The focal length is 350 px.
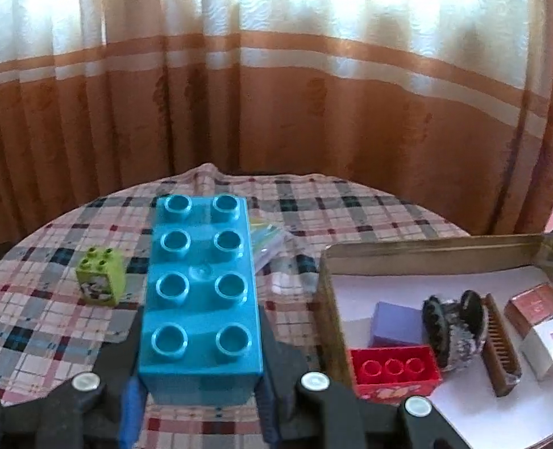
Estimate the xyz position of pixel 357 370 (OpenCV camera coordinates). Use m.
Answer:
(0.056, 0.092, 0.208)

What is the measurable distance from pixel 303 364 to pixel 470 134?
624mm

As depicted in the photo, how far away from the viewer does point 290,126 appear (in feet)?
2.08

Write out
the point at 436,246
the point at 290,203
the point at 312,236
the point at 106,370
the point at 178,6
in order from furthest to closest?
1. the point at 178,6
2. the point at 290,203
3. the point at 312,236
4. the point at 436,246
5. the point at 106,370

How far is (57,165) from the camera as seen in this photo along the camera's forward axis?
0.81 meters

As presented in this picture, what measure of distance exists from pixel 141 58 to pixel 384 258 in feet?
1.86

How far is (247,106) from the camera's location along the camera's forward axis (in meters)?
0.60

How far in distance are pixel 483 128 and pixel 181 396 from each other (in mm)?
646

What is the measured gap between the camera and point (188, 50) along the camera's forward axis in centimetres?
59.8

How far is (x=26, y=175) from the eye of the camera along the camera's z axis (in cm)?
87.1

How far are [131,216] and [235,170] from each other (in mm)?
348

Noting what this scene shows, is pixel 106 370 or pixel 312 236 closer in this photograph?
pixel 106 370

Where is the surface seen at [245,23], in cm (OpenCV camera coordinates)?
(-3.7, -34.1, 52.2)

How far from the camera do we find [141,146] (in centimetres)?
68.3

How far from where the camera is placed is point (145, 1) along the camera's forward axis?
1.705 ft

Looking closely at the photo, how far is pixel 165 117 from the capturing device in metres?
0.66

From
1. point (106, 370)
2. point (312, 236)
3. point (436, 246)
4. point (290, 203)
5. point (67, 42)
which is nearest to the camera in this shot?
point (106, 370)

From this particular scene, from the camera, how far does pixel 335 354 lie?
0.693ft

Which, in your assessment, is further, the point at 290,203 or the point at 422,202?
the point at 422,202

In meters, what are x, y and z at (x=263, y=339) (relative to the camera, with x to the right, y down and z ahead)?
(-0.003, 0.032, 0.094)

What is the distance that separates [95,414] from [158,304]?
3.4 cm
